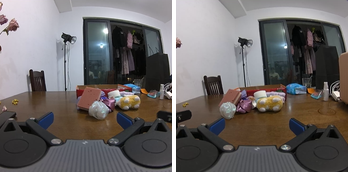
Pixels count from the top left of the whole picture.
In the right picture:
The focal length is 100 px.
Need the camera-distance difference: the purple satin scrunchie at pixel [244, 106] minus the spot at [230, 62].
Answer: About -150.0 cm
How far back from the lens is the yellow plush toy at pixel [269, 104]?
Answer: About 35.6 cm
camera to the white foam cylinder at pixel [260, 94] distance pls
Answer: About 45.2 cm
